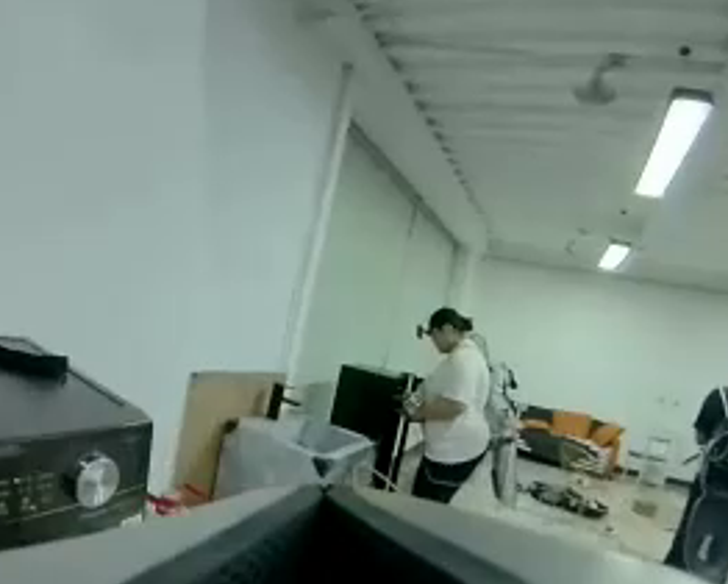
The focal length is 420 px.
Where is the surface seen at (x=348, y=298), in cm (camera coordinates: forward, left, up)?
(290.3, 10.5, -4.9)

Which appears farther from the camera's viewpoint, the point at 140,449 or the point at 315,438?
the point at 315,438

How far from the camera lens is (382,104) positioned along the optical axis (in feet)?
8.415

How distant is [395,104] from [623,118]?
57.94 inches

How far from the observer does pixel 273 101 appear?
172.0 cm

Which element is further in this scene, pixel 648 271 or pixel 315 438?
pixel 648 271

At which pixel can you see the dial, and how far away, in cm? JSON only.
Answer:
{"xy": [95, 482], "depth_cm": 40.5}

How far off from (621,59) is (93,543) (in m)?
2.575

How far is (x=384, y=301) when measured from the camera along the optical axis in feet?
11.561

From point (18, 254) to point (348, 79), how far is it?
1.895m

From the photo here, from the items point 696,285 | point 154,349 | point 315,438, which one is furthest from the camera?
point 696,285

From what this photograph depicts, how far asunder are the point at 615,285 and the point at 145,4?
5406mm

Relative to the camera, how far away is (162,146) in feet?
4.103

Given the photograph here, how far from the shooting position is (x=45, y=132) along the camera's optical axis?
89.5 centimetres

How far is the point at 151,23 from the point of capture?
1.101 m

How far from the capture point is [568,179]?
3395 mm

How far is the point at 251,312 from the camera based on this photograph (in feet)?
6.023

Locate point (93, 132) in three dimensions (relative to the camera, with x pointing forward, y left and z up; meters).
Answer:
(1.021, 0.773, 0.461)
